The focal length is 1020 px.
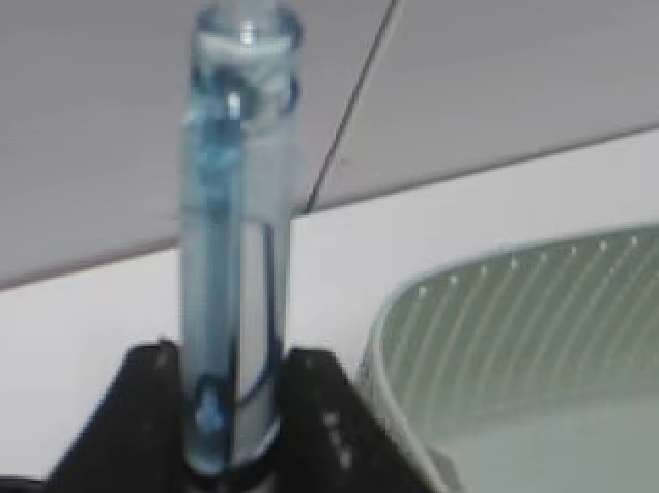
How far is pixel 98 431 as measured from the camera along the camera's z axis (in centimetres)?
9.6

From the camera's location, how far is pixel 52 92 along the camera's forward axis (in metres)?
0.29

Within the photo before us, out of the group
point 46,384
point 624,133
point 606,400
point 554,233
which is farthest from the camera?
point 624,133

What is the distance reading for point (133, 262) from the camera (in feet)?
1.20

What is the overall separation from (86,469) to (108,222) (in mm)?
276

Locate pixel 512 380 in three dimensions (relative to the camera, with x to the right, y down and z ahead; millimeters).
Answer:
(60, 44, 359)

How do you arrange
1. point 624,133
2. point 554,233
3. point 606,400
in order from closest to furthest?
point 606,400 → point 554,233 → point 624,133

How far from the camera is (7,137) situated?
0.30 meters

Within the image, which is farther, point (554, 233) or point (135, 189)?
point (554, 233)

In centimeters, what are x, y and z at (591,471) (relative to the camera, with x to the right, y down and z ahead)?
(8.7, 7.5, 36.8)

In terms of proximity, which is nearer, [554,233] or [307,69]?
[307,69]

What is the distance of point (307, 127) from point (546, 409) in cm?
12.9

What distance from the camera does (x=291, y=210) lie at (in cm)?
40.0

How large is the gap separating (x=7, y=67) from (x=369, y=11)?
125mm

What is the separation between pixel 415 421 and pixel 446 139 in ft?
0.45

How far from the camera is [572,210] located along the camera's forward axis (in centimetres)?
45.2

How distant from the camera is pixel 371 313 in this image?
0.38m

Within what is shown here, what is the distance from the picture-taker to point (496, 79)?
41.6 cm

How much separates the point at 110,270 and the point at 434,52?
143 millimetres

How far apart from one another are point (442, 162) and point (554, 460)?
5.34 inches

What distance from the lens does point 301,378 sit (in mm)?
109

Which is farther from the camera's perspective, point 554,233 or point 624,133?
point 624,133

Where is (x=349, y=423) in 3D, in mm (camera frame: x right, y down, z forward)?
(2, 17, 100)
